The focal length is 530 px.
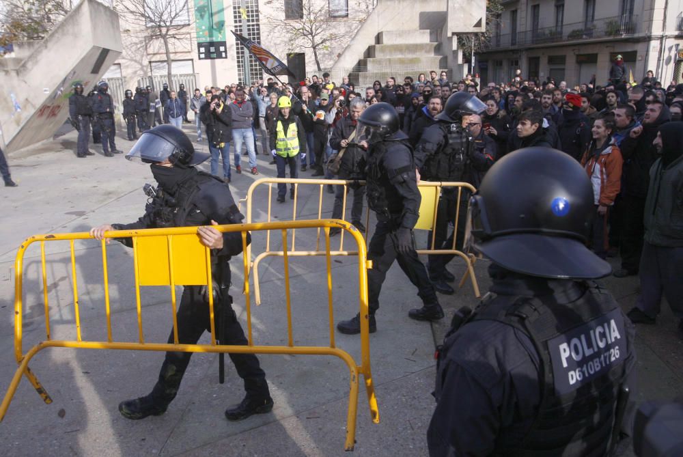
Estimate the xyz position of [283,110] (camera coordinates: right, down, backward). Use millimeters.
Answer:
(-1020, -2064, -9180)

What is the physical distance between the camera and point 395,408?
336cm

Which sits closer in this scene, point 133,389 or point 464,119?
point 133,389

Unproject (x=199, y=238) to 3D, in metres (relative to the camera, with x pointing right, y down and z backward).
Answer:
(-0.81, 0.05, -3.01)

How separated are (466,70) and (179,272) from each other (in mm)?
16772

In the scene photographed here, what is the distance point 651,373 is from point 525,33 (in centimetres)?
3749

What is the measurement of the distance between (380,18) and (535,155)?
69.3 feet

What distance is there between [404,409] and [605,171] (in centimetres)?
351

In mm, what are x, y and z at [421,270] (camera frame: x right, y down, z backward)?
(652, 342, -4309)

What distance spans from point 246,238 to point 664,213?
3162mm

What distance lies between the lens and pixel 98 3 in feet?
51.1

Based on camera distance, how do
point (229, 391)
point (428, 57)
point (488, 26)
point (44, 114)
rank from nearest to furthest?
point (229, 391)
point (44, 114)
point (428, 57)
point (488, 26)

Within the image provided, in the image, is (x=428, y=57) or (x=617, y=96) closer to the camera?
(x=617, y=96)

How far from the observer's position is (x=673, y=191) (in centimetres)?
396

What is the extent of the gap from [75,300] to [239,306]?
5.78ft

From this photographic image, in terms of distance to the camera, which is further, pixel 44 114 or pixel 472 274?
pixel 44 114

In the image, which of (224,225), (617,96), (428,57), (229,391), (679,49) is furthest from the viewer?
(679,49)

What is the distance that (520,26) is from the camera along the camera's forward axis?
3772 cm

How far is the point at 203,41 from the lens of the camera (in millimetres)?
29875

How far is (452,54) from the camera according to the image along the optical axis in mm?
18484

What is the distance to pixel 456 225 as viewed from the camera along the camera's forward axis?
5.15 m

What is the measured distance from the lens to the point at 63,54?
47.1 feet

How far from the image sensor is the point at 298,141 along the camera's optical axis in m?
9.35
